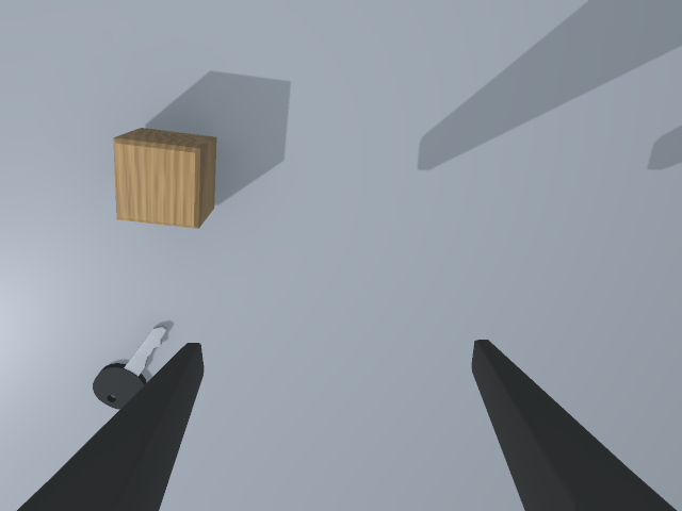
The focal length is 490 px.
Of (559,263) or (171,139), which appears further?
(559,263)

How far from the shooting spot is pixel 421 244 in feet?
0.656

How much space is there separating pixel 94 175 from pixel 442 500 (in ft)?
0.735

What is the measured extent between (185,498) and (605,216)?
0.775 ft

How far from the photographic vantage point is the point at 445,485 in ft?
0.817

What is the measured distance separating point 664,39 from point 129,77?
189mm

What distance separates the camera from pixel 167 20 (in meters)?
0.167

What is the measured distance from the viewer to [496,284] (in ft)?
0.680

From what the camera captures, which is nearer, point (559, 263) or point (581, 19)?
point (581, 19)

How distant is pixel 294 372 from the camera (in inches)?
8.72

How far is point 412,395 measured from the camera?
22.8 cm

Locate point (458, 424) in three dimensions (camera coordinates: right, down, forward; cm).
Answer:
(5.6, 8.0, 23.4)

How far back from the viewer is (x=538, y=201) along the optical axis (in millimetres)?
194

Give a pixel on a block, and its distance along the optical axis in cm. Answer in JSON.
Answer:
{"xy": [164, 177], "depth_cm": 16.0}

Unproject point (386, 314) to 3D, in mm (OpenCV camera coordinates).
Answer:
(19, 25, 212)

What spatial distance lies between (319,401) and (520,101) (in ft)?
0.502

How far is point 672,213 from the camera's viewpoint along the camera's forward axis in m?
0.197

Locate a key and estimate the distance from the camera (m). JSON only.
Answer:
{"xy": [127, 375], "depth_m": 0.216}
